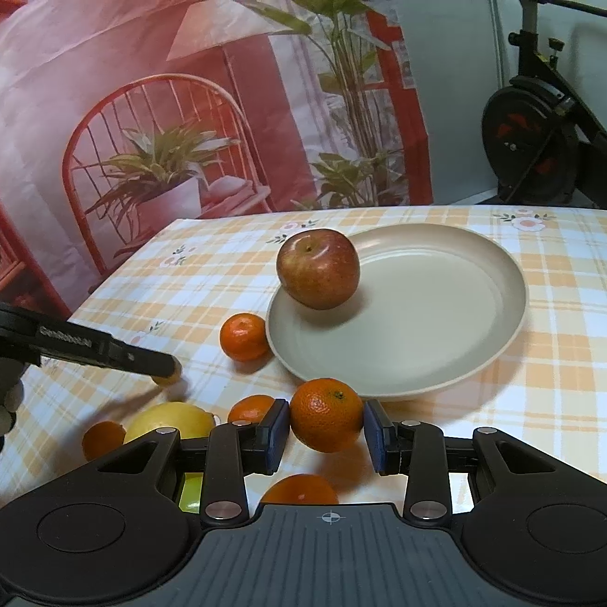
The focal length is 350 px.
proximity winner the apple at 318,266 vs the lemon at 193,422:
The lemon.
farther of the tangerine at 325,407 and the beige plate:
The beige plate.
